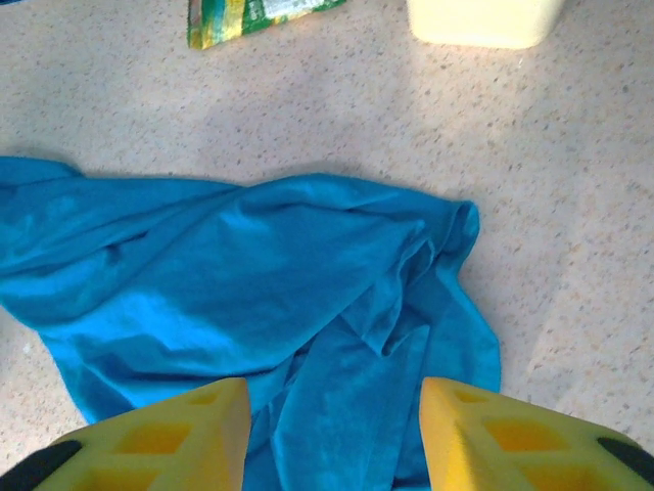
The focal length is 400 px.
**whether the spot at pixel x=27, y=365 is farther from the viewer than the spot at pixel x=467, y=415
Return a boolean.**
True

**For this photo, is the spot at pixel x=51, y=336 or the spot at pixel x=230, y=325 closer to the camera?**
The spot at pixel x=230, y=325

**What's the z-distance of the spot at pixel x=353, y=19 from the camera? In meters, please.**
0.368 m

